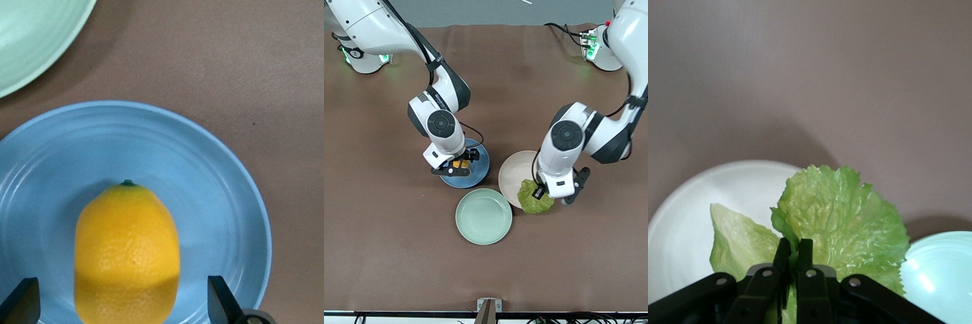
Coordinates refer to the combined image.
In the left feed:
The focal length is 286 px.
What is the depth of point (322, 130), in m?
0.18
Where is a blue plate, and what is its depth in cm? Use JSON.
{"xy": [8, 213], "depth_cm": 18.2}
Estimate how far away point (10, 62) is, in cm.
16.1
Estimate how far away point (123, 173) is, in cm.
18.1
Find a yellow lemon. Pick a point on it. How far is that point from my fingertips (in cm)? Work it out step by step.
Where the fingertips would meet: pixel (123, 281), depth ≈ 16.4 cm
Yellow lemon: pixel (126, 254), depth ≈ 13.7 cm
Ahead = object depth − fingertip depth = 13.7 − 16.4 = -2.7 cm
Right of the fingertips ≈ 0.3 cm
Down from the fingertips ≈ -2.3 cm
Straight-line distance = √(ahead² + right² + down²) = √((-2.7)² + 0.3² + (-2.3)²) = 3.6 cm
